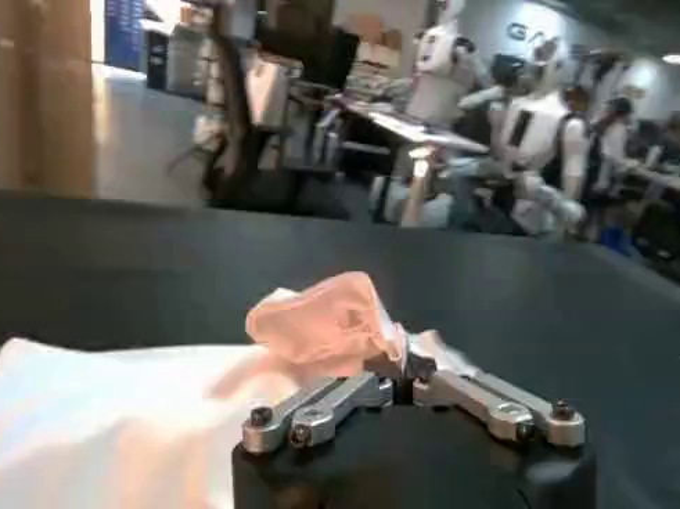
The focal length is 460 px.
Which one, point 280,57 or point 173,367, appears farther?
point 280,57

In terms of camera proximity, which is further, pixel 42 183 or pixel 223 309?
pixel 42 183

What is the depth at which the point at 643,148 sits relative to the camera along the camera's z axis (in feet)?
11.958

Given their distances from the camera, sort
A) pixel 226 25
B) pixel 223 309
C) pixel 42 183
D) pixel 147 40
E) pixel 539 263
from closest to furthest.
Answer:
pixel 223 309 < pixel 539 263 < pixel 42 183 < pixel 226 25 < pixel 147 40

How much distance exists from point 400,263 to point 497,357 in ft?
0.619

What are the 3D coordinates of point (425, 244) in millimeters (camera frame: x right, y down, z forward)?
(125, -15, 652)

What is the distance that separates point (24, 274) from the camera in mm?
408

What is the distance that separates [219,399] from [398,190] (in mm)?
2768

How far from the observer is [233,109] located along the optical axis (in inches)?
62.59

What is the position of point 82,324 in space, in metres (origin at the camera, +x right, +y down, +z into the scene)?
(-0.195, 0.053, 0.363)

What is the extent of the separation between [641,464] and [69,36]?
87.50 inches

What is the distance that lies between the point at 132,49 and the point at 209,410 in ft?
20.379

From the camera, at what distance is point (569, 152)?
1880 millimetres

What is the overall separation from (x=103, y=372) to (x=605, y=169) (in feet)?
12.941

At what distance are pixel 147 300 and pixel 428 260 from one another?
345 millimetres

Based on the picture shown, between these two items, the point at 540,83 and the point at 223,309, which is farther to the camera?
the point at 540,83

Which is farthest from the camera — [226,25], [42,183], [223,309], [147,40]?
[147,40]

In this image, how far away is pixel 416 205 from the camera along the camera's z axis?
200.5cm

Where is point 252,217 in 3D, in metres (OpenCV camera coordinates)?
(-0.114, -0.048, 0.616)

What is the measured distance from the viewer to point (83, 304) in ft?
1.261

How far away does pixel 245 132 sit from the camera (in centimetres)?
154.4

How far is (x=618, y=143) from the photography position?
3.346 m

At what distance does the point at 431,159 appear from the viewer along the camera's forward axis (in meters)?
1.896
